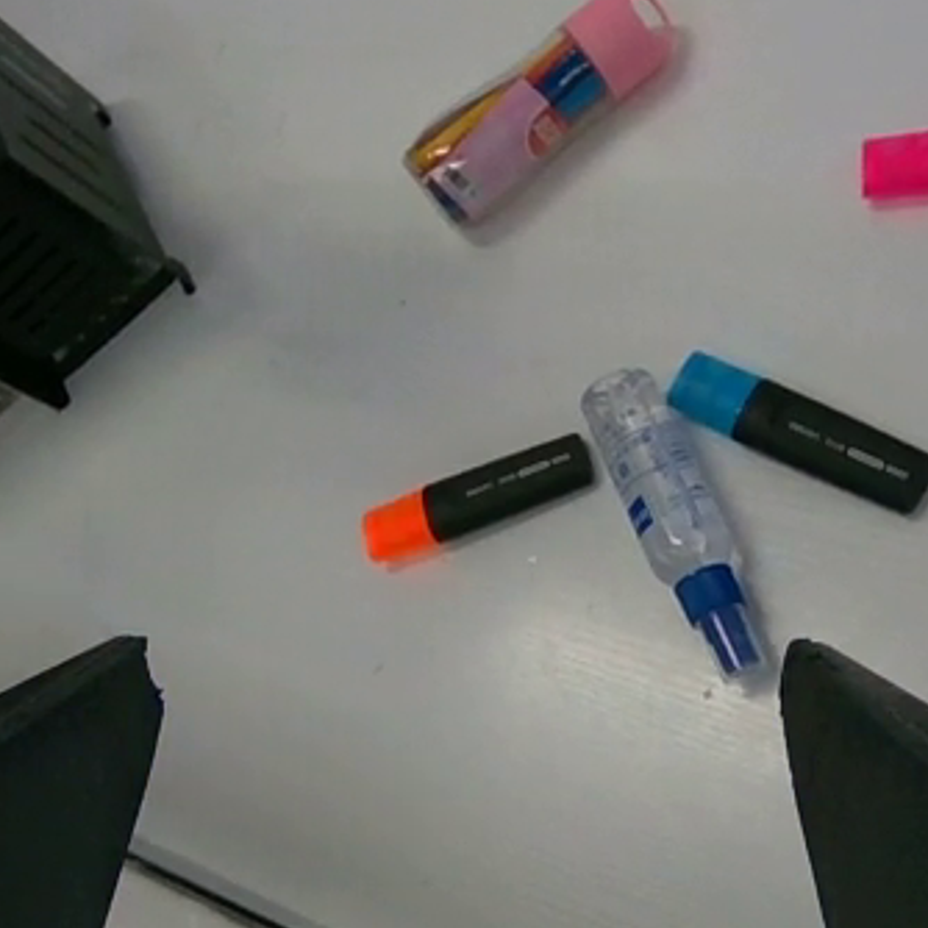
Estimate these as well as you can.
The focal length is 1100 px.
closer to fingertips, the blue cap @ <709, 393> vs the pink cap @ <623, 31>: blue cap
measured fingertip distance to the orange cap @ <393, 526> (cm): 33
